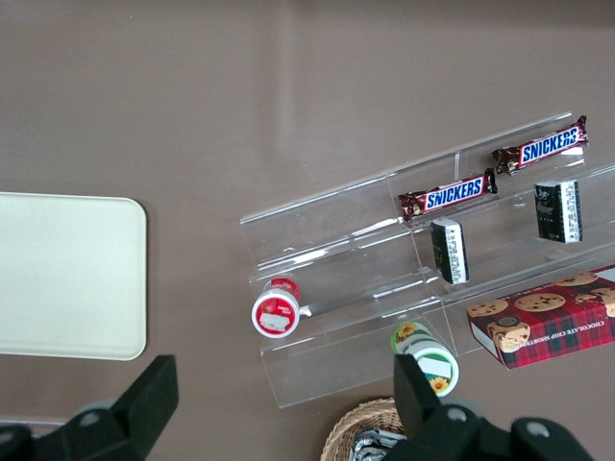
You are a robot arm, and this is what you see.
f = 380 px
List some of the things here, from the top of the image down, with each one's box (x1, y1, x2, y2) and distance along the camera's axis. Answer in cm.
1. clear acrylic display rack: [240, 112, 615, 407], 58.9 cm
2. candy bar: [398, 168, 498, 221], 50.6 cm
3. small black box: [534, 180, 582, 243], 42.9 cm
4. small black box: [431, 218, 469, 284], 44.0 cm
5. red white round container: [252, 278, 300, 338], 43.6 cm
6. green white round container: [391, 322, 459, 397], 34.5 cm
7. wicker basket: [320, 398, 404, 461], 60.5 cm

